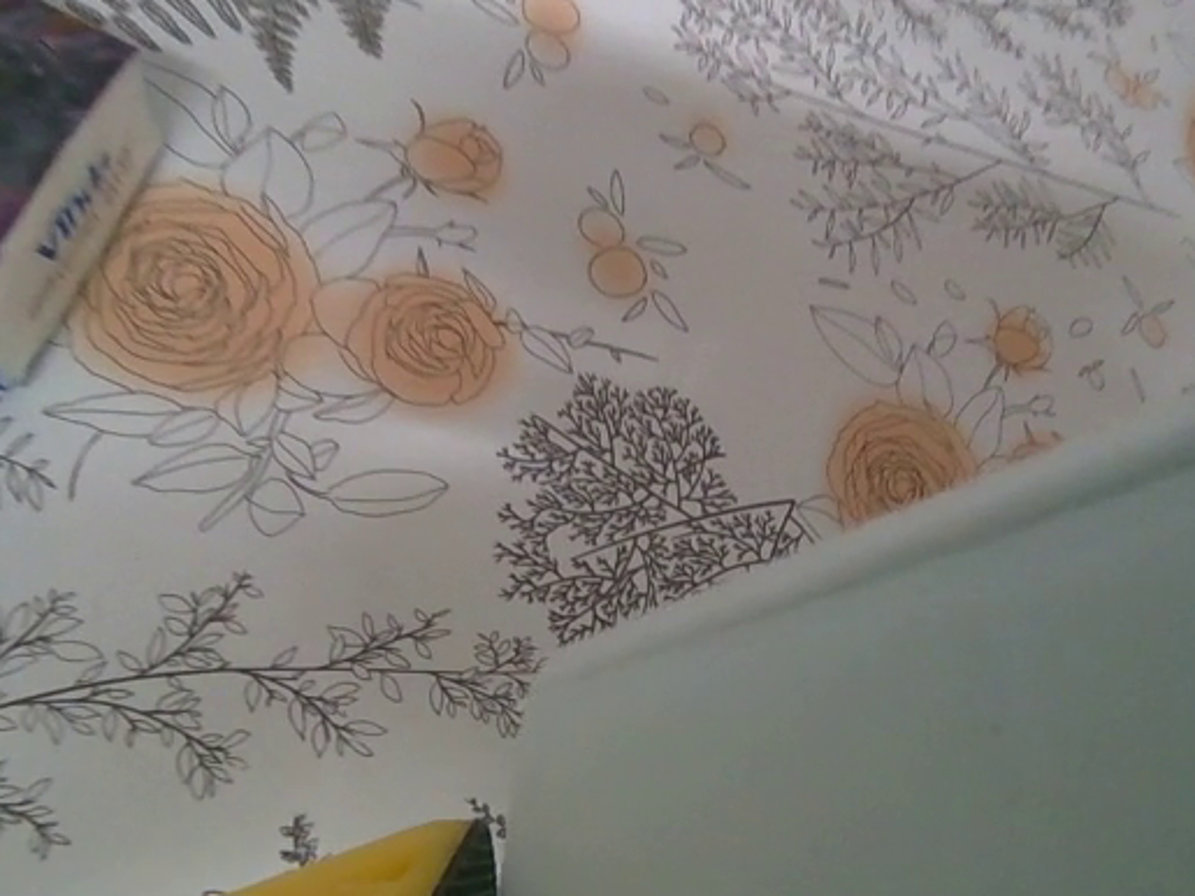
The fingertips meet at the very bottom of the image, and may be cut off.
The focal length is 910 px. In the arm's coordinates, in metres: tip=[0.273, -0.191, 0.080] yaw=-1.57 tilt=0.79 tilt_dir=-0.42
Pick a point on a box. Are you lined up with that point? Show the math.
Box: at (17, 133)
Going straight down, the gripper lands at: (492, 828)
Offset right in the image ≈ -0.076 m
Offset up in the image ≈ 0.096 m
Image right, in the arm's axes = (cos(yaw), sin(yaw)) = (cos(-1.57), sin(-1.57)) = (0.001, -1.000)
Image up, in the arm's axes = (-sin(yaw), cos(yaw)) = (1.000, 0.001)
Move = offset right × image right + offset up × image up = -0.076 × (0.001, -1.000) + 0.096 × (1.000, 0.001) = (0.096, 0.076) m
Goal = tip + move = (0.273, -0.191) + (0.096, 0.076) = (0.369, -0.115) m
Distance to move = √(0.096² + 0.076²) = 0.122 m
Lined up (within 0.02 m)? 0.122 ≥ 0.02, so no
